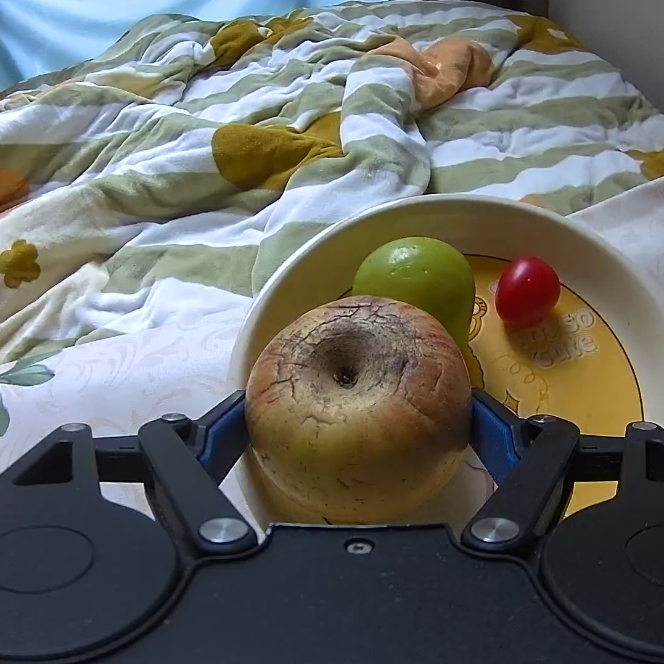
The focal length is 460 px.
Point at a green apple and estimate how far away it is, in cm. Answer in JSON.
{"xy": [422, 272], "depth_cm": 17.3}
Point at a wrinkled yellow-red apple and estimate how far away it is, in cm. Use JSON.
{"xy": [357, 397], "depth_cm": 12.1}
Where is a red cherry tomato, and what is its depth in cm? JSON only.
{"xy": [528, 289], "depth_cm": 19.8}
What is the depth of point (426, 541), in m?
0.060
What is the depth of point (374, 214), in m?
0.219
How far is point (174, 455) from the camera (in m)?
0.083
